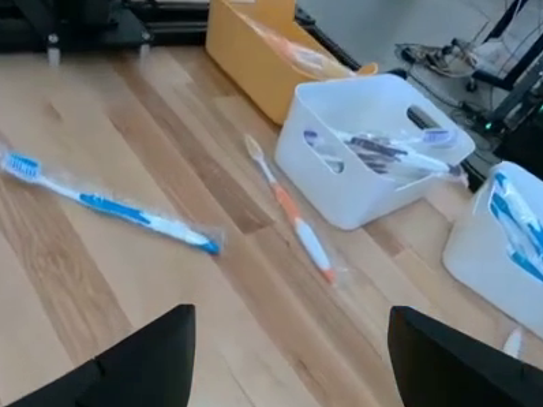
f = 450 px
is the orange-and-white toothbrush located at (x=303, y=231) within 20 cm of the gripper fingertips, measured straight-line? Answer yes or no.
no
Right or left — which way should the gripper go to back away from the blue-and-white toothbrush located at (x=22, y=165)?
right
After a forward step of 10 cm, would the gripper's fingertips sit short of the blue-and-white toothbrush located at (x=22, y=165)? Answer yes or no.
yes
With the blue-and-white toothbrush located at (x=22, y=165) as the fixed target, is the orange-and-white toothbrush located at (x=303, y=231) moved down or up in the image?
up
